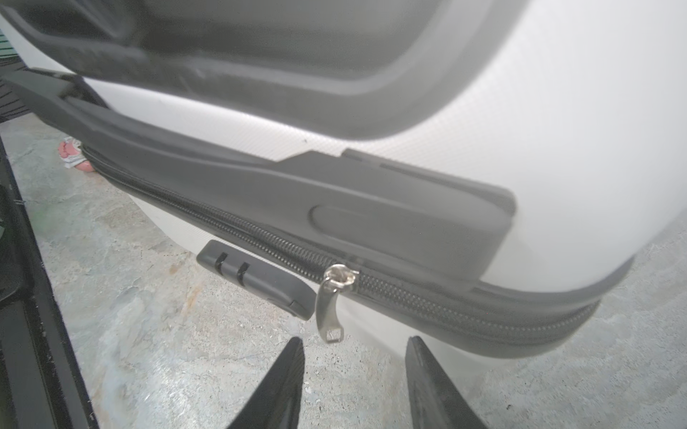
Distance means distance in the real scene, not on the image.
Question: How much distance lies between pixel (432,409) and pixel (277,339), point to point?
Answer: Approx. 200mm

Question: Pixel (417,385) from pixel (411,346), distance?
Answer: Approx. 13mm

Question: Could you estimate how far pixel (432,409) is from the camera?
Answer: Approx. 61mm

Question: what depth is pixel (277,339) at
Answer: Approx. 229mm

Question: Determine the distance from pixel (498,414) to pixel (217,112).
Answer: Approx. 284mm

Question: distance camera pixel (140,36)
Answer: Approx. 69mm

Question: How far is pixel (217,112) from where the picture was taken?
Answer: Approx. 74mm

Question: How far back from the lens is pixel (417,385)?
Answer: Approx. 73mm

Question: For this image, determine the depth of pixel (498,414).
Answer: Approx. 205mm

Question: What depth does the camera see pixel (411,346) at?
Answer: Approx. 84mm

